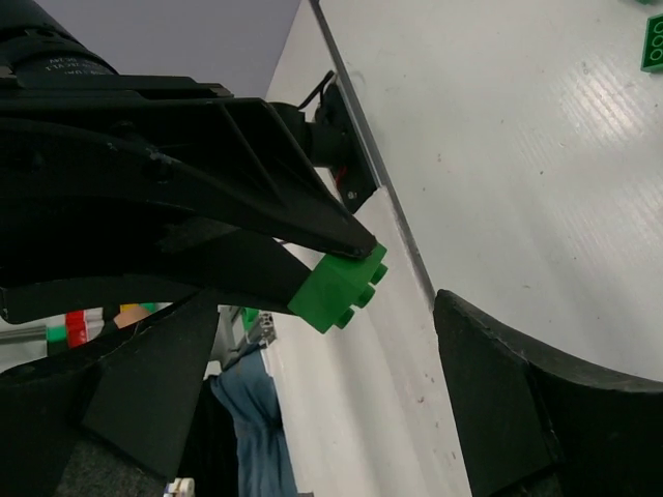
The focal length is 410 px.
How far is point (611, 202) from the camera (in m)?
0.288
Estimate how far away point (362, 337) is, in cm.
60.4
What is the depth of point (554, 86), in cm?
32.0
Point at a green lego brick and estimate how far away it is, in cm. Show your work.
Location: (339, 284)
Opposite edges: (318, 264), (368, 301)
Span in pixels = sqrt((368 - 318)^2 + (301 - 264)^2) = 62 px
True span: about 2.3 cm
Depth = focal length * true span / span in pixels = 410 * 2.3 / 62 = 15.2 cm
